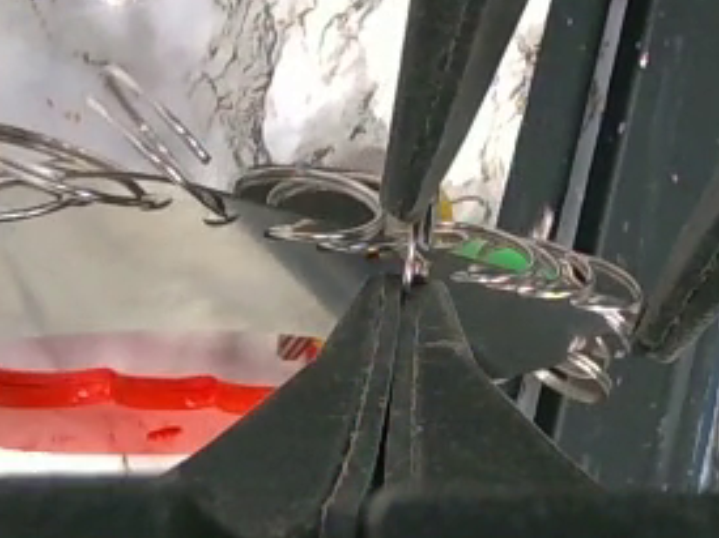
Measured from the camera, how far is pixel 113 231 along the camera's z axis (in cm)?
17.8

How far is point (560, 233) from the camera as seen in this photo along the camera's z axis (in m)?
0.280

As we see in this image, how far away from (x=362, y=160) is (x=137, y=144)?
2.21 inches

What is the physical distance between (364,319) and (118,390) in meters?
0.076

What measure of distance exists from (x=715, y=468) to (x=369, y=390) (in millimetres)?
243

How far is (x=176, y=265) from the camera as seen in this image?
179mm

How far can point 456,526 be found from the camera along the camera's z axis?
0.033m

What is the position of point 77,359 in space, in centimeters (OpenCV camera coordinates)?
(-4.9, 1.5, 18.6)

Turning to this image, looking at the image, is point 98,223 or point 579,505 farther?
point 98,223

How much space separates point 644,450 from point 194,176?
163mm

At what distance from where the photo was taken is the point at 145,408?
188mm

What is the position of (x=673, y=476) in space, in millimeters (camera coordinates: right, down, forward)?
(94, 62, 307)

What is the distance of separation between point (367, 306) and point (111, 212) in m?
0.065

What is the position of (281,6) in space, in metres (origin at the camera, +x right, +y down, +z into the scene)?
(-0.017, -0.058, 0.223)

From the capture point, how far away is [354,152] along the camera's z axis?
237 millimetres

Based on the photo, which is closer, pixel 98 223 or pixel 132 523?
pixel 132 523

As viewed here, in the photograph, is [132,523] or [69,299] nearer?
[132,523]

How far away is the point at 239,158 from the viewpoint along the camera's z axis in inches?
8.75

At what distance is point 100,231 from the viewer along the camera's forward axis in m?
0.178

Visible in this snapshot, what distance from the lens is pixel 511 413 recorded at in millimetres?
94
